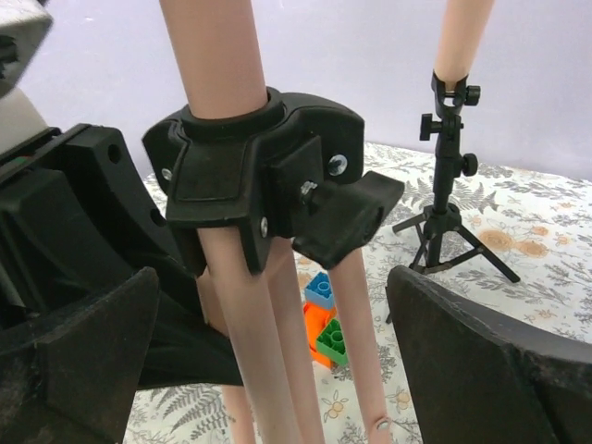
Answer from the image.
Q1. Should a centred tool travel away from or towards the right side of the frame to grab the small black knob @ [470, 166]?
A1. towards

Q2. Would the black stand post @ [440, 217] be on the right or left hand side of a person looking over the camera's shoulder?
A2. right

